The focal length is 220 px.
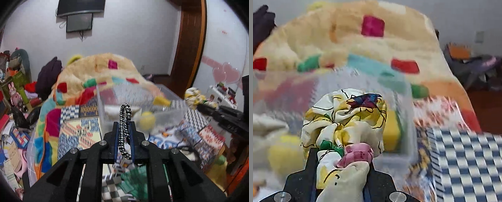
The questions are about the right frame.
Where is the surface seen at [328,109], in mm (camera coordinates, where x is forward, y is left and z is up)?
(131, 30, -5)

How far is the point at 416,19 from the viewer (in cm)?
86.1

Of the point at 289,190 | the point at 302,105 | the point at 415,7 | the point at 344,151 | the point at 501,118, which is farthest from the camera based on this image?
the point at 415,7

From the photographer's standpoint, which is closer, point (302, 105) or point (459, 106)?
point (302, 105)

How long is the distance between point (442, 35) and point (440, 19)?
0.134 metres

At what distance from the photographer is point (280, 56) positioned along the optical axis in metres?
0.736

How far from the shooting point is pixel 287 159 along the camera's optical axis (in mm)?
197

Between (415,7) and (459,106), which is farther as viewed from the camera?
(415,7)

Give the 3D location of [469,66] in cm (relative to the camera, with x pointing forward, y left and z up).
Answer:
(139.7, -63.0, 22.9)

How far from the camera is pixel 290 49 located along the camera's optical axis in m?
0.785

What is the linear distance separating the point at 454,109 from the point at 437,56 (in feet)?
1.112

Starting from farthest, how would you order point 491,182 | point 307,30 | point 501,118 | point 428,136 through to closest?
1. point 501,118
2. point 307,30
3. point 428,136
4. point 491,182

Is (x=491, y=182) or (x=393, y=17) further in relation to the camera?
(x=393, y=17)

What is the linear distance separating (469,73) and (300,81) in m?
1.320

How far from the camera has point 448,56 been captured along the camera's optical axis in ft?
4.928

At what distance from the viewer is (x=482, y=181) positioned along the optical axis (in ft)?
0.819

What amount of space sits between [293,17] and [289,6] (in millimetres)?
92

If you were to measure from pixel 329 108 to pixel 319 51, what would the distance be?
2.202ft

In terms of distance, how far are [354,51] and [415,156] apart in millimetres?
538

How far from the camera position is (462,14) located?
5.193ft

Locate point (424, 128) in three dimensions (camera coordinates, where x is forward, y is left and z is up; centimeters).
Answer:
(33.7, -7.4, -4.2)

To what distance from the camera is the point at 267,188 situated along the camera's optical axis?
0.222 m

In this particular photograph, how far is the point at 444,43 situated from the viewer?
1.726m
